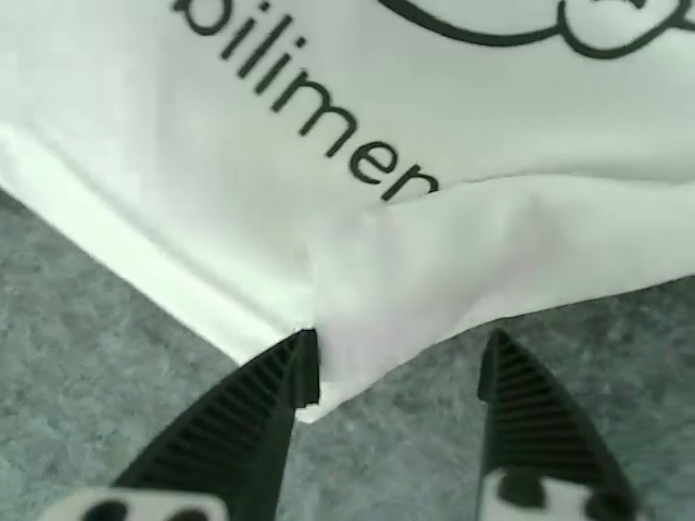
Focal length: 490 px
Can you tell if the surface at (382,500) is more than 8 cm away from the camera? Return JSON.

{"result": true}

Quick check: how far is the surface at (584,376) from the surface at (373,435) in centimeters? Return JSON.

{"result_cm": 7.1}

Find the distance between the surface at (222,410) and the camera. In centimeters, please. Return JSON.

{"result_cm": 9.9}

Of the surface at (584,376) and the surface at (502,447), which has the smaller depth? Return JSON.

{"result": "surface at (502,447)"}

In this photo, does the surface at (373,435) lie less than 30 cm from the point the shot was taken from? Return JSON.

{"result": true}

Could you estimate how far the surface at (89,499) is from the camera in centimeters? Return JSON.

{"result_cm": 7.2}

How far would I have to move to get from the surface at (502,447) to the surface at (222,410) in a straight line in centimeters? Return JSON.

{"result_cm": 5.3}

distance from camera to the surface at (493,366) in centimeters? Return JSON.

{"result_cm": 11.0}

